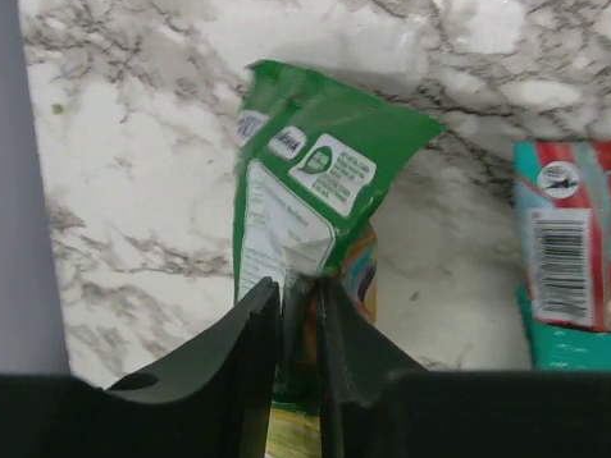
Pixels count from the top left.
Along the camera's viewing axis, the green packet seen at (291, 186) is 14.8 centimetres out.
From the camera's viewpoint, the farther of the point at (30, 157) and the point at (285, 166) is the point at (30, 157).
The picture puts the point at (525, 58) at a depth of 17.7 centimetres.
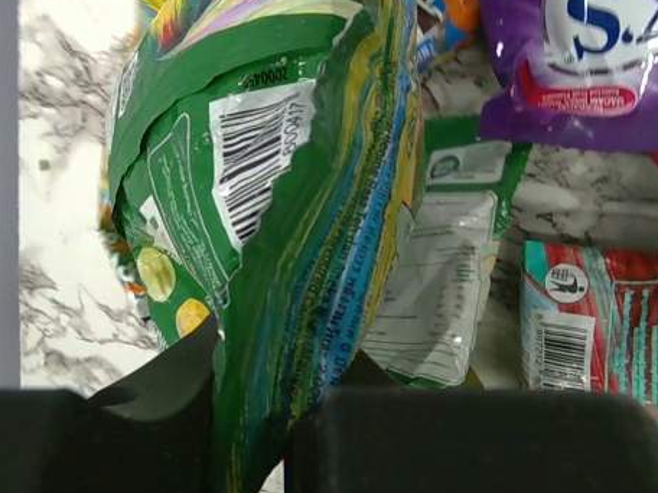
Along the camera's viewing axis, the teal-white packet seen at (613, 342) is 16.3 centimetres out.
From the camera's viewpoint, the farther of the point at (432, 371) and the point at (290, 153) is the point at (432, 371).
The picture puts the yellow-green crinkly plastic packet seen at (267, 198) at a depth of 7.8 centimetres.
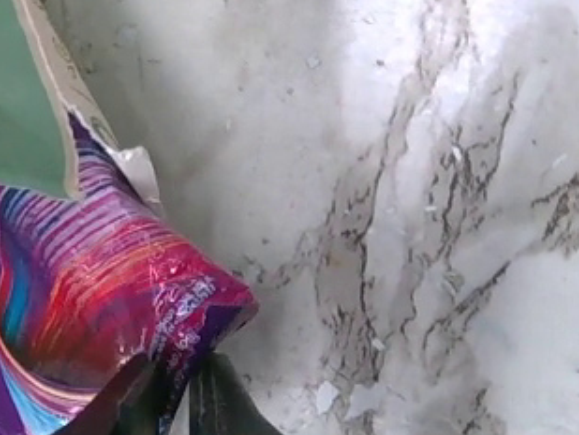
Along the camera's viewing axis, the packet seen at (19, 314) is 16.1 centimetres out.
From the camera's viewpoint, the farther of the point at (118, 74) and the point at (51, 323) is the point at (118, 74).
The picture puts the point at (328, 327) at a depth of 19.3 centimetres.
